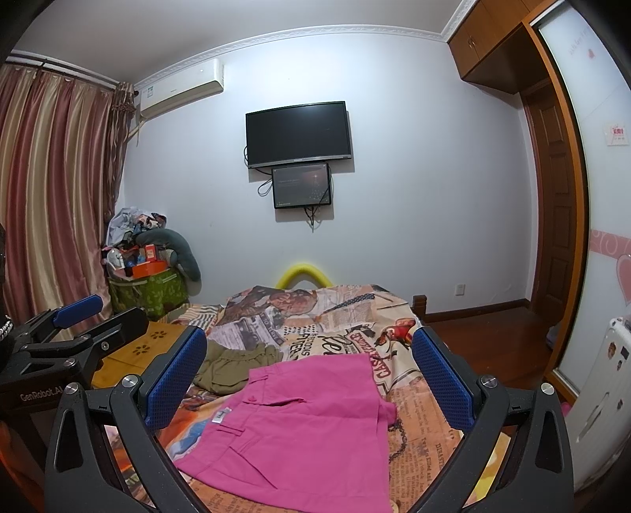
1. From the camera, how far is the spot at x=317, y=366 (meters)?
The picture puts the spot at x=317, y=366 at a depth of 0.56 meters.
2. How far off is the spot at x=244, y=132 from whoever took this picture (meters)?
In this image, the depth of the spot at x=244, y=132 is roughly 1.63 meters.
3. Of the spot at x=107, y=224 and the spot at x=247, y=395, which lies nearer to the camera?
Comparing the spot at x=107, y=224 with the spot at x=247, y=395, the nearer to the camera is the spot at x=247, y=395.
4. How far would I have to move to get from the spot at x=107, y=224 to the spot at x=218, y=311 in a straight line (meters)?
As the crow flies, the spot at x=107, y=224 to the spot at x=218, y=311 is 1.48 meters.
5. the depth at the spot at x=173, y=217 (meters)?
The camera is separated from the spot at x=173, y=217 by 1.82 meters.
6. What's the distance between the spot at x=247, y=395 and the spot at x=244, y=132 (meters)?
The estimated distance from the spot at x=244, y=132 to the spot at x=247, y=395 is 1.77 meters.
